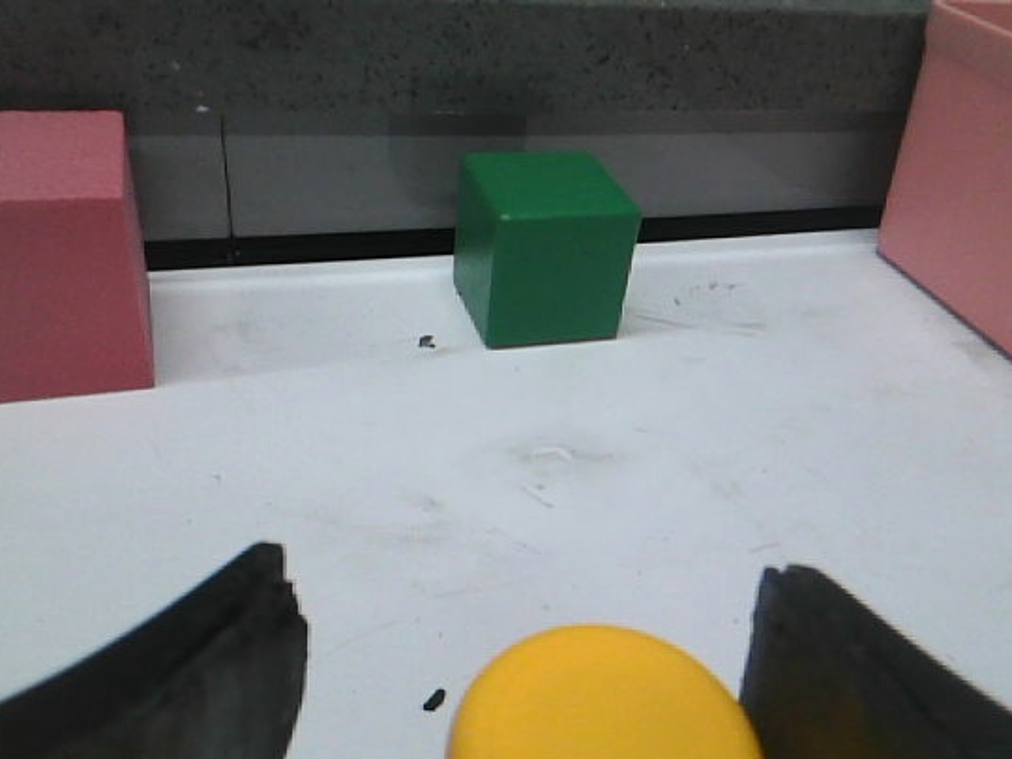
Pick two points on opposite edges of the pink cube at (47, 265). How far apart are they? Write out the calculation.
Actual size ~ 8.2 cm
Endpoints: (47, 113), (47, 396)
Size in pixels = 396 - 113 = 283 px
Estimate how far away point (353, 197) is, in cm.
33.6
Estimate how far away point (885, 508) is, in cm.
26.8
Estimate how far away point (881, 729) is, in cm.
8.5
